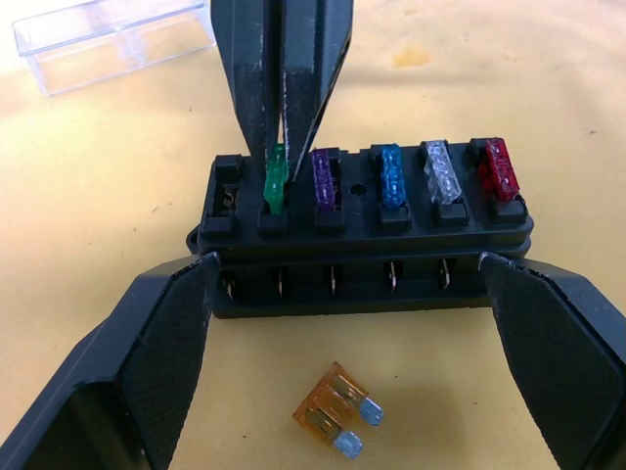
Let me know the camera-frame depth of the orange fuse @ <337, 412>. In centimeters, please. It's about 10 centimeters away.
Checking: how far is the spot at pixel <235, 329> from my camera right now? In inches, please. It's 5 inches away.
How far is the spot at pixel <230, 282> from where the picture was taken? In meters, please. Maybe 0.11 meters.
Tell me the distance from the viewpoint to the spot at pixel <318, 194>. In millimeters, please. The depth is 106 millimeters.
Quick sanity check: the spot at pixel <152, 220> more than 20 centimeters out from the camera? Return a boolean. false
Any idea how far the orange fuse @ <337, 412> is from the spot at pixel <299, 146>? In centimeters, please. Somewhere around 7 centimeters.
